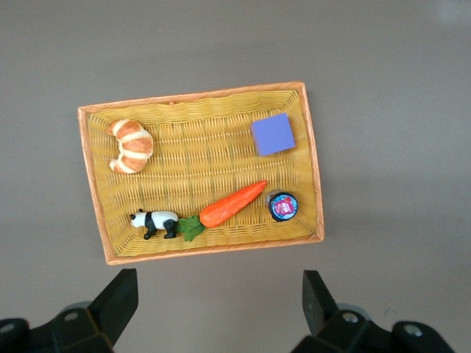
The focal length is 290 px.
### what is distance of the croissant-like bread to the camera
0.501 m, roughly.

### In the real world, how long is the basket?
Around 0.394 m, longest side.

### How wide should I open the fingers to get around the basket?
Best guess: 0.279 m.

